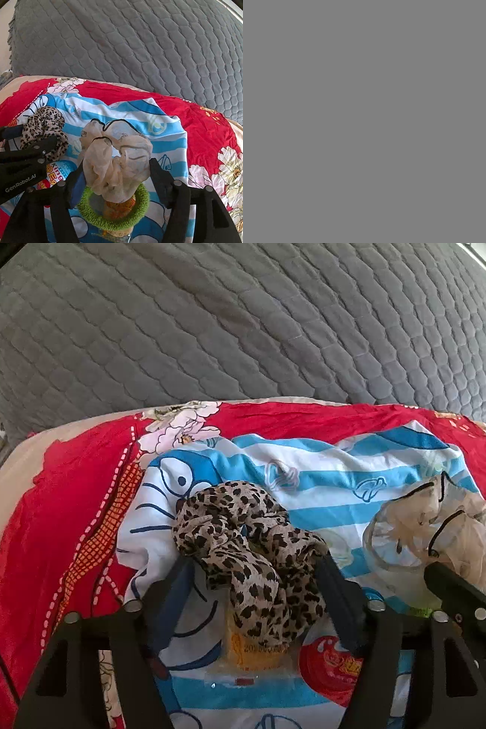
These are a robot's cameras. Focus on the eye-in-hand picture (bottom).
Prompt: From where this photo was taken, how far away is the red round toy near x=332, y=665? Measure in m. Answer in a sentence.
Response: The camera sees the red round toy near x=332, y=665 at a depth of 0.084 m.

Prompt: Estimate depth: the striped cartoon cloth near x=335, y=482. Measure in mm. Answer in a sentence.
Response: The estimated depth of the striped cartoon cloth near x=335, y=482 from the camera is 189 mm.

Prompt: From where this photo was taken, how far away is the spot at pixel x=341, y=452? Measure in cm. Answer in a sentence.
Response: In camera coordinates, the spot at pixel x=341, y=452 has a depth of 18.6 cm.

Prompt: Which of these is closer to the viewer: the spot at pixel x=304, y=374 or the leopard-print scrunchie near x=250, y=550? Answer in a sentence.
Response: Between the spot at pixel x=304, y=374 and the leopard-print scrunchie near x=250, y=550, the one that comes first in depth is the leopard-print scrunchie near x=250, y=550.

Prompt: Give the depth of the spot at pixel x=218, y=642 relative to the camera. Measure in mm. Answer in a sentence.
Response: The depth of the spot at pixel x=218, y=642 is 132 mm.

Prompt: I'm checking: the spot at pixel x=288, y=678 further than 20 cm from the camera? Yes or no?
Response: no

